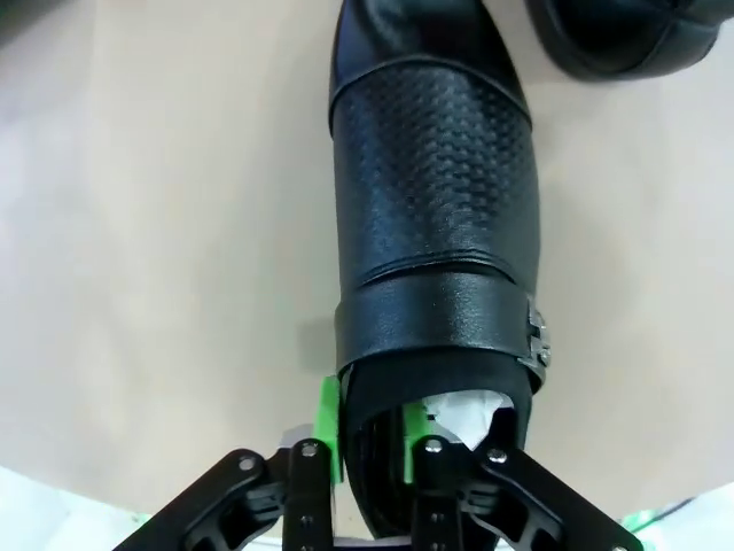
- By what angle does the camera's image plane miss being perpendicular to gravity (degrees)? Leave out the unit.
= 16
